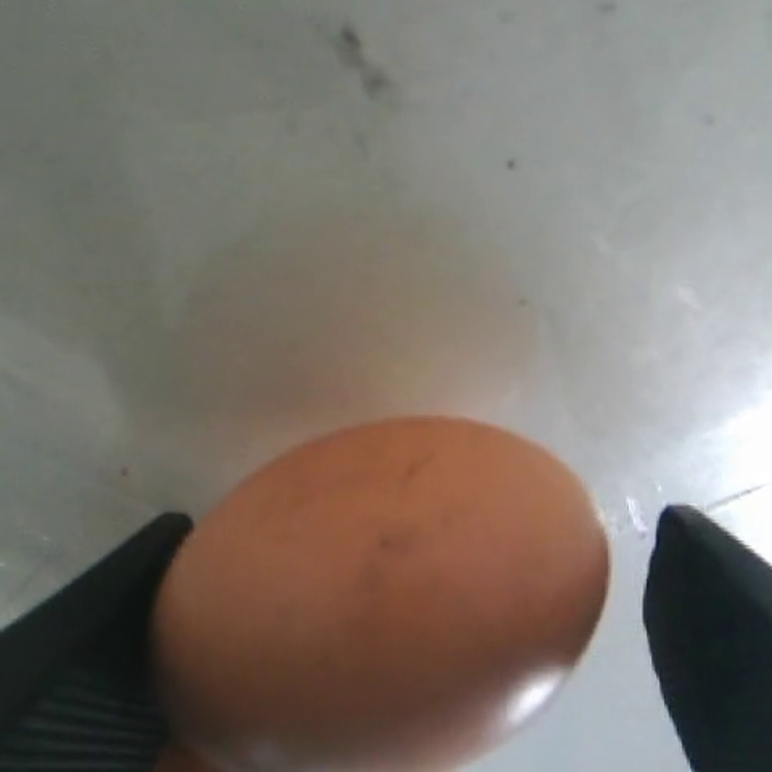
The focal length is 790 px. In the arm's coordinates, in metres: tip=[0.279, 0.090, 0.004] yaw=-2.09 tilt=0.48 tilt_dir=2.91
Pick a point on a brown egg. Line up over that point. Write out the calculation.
Brown egg: at (391, 594)
Spot straight below the gripper: (414, 502)
Offset right in the image ≈ -0.007 m
Offset up in the image ≈ 0.026 m, ignoring height (the point only appears below the landing spot because of the viewpoint)
Image right, in the arm's axes = (cos(yaw), sin(yaw)) = (cos(-2.09), sin(-2.09)) = (-0.496, -0.868)
Image up, in the arm's axes = (-sin(yaw), cos(yaw)) = (0.868, -0.496)
Move = offset right * image right + offset up * image up = -0.007 * (-0.496, -0.868) + 0.026 * (0.868, -0.496) = (0.026, -0.007) m
Target = tip + move = (0.279, 0.090) + (0.026, -0.007) = (0.305, 0.083) m
Length of the move = sqrt(0.026^2 + (-0.007)^2) = 0.027 m
Lined up before moving (within 0.02 m)? 0.027 >= 0.02, so no
